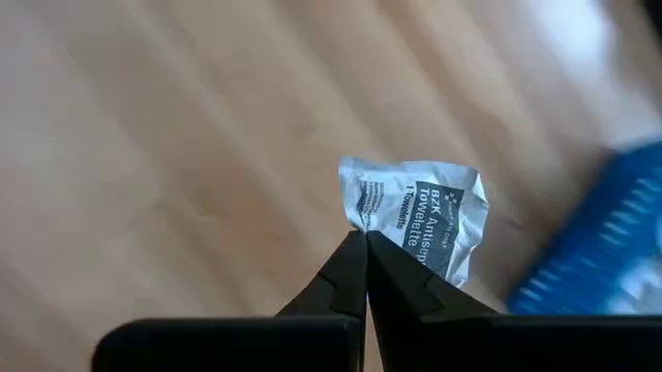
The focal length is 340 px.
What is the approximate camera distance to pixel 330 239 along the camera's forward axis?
177 mm

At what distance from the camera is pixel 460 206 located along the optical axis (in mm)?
122

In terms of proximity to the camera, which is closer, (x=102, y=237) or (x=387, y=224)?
(x=387, y=224)

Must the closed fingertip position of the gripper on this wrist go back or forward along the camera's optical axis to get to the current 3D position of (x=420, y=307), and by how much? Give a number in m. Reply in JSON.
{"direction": "back", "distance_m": 0.049}

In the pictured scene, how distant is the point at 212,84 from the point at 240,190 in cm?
5.3

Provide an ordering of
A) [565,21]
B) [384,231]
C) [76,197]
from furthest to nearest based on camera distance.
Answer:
[565,21]
[76,197]
[384,231]

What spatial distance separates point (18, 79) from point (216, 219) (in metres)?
0.10

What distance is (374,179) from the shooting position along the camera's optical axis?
0.372 ft

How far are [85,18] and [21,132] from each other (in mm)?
59

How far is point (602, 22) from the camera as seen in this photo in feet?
0.64

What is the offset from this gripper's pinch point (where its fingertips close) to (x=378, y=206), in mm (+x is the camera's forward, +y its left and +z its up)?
(4, -4, 12)

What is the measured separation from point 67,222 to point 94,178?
2.4 cm

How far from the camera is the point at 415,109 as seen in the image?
0.590 ft

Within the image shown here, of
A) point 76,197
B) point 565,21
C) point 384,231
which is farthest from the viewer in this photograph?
point 565,21

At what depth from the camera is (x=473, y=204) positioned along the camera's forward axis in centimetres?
12.4

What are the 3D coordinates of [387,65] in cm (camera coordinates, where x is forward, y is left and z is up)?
(17.5, -2.7, 6.3)

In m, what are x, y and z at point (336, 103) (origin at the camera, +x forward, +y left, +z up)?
(0.172, 0.000, 0.042)

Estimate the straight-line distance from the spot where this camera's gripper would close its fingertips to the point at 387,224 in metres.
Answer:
0.01

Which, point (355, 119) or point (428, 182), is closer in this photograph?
point (428, 182)

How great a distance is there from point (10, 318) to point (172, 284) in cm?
7.1

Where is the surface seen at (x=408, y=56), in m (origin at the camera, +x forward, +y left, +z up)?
(0.177, -0.038, 0.069)

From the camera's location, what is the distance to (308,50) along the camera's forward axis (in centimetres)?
16.8

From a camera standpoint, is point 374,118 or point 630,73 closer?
point 374,118

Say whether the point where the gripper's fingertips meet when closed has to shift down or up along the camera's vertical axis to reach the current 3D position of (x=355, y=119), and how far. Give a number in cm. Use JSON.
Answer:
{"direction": "up", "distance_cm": 5.3}

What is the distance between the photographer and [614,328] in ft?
0.11

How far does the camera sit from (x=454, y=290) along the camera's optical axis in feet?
0.21

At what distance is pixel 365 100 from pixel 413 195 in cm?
7.6
